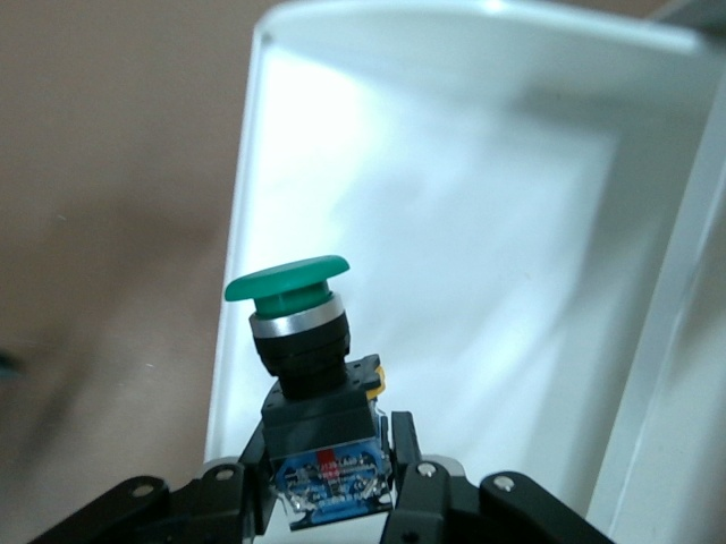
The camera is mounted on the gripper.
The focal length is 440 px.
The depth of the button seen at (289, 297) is 13.0 cm.
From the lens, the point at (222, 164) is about 26.9 cm away.
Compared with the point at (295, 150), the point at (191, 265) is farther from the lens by 5.4 cm.
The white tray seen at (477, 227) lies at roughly 23.3 cm from the camera.
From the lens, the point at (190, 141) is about 26.6 cm away.
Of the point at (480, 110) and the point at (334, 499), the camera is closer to the point at (334, 499).
